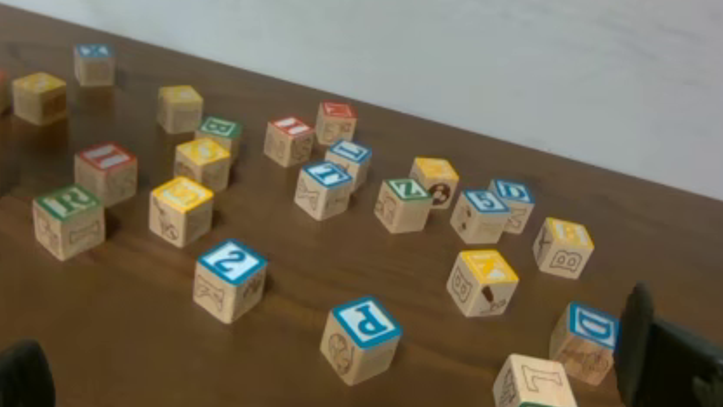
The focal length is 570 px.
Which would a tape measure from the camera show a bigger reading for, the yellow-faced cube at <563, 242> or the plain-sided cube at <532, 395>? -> the yellow-faced cube
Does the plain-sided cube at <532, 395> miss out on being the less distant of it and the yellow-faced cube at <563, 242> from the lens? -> no
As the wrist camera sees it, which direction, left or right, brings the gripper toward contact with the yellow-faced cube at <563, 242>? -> right
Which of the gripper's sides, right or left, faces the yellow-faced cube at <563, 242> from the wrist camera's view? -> right
